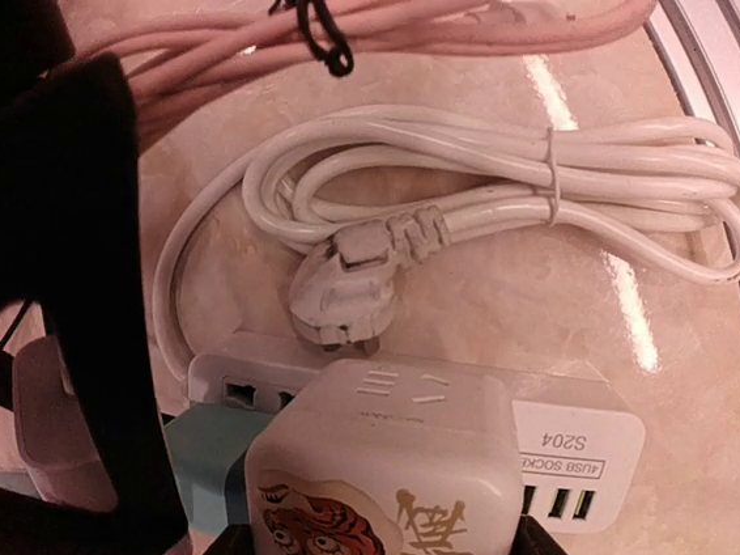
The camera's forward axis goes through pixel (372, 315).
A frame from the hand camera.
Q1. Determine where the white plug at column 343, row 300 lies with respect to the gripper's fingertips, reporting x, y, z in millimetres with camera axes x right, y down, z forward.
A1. (-10, -55, 41)

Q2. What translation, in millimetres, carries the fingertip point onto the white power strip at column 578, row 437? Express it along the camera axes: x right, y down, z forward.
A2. (64, -12, 39)

